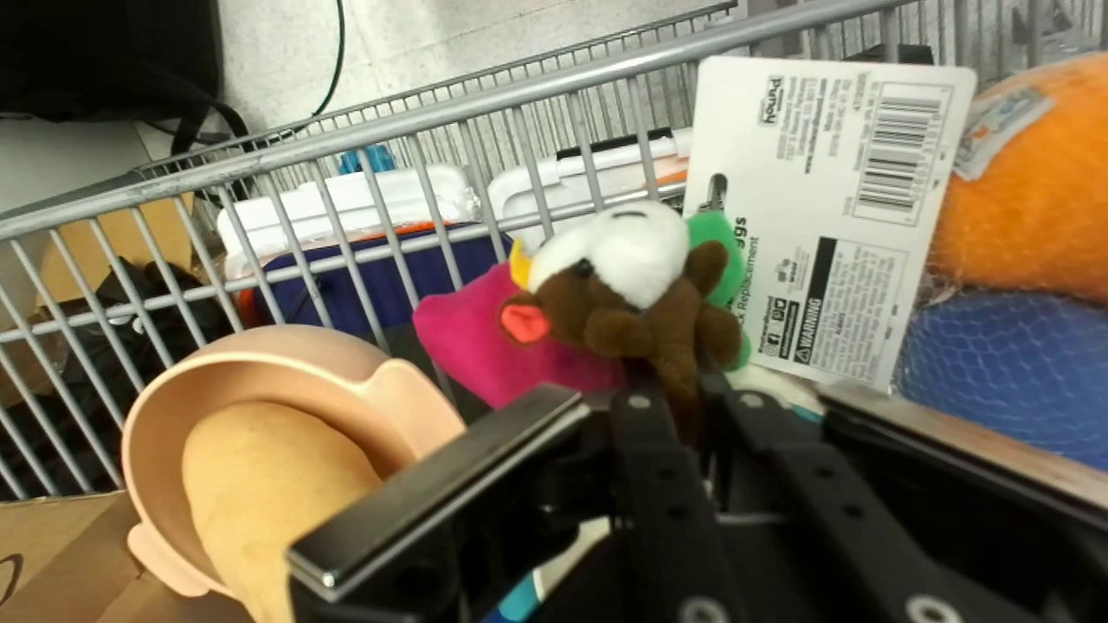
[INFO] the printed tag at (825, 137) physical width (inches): 2.9
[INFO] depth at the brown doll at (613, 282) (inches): 6.6
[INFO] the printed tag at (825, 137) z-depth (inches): 7.5
